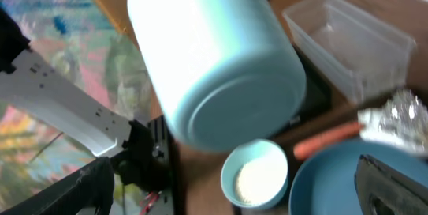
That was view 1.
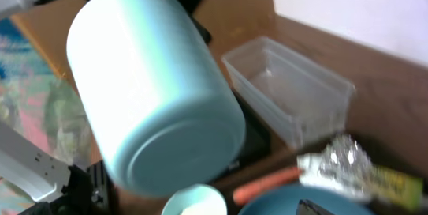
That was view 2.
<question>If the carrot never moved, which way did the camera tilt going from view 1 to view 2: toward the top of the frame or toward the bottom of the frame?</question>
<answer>toward the top of the frame</answer>
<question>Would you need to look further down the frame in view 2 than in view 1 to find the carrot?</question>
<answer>yes</answer>
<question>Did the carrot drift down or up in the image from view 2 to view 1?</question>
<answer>up</answer>
